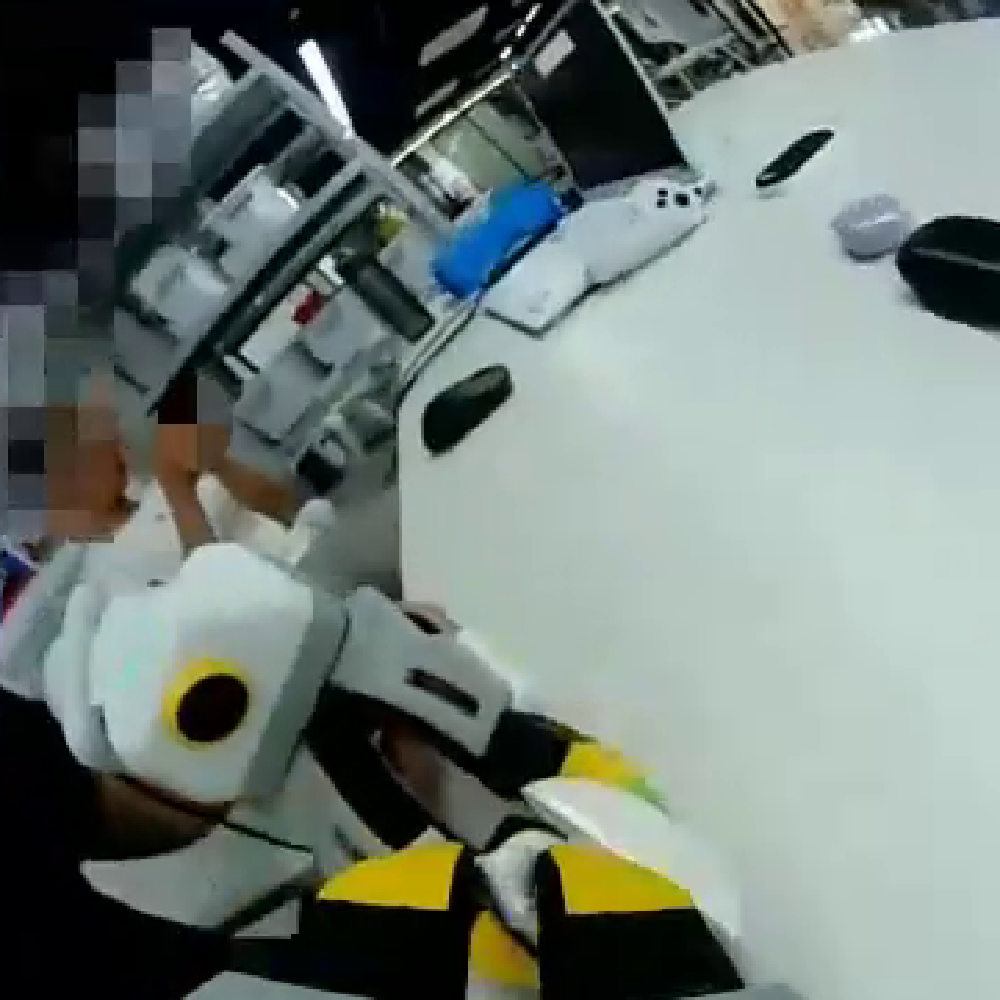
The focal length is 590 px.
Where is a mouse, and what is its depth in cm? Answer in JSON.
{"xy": [458, 408], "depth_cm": 48.7}
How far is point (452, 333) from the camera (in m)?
0.813
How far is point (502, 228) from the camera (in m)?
0.950
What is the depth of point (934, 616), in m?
0.141
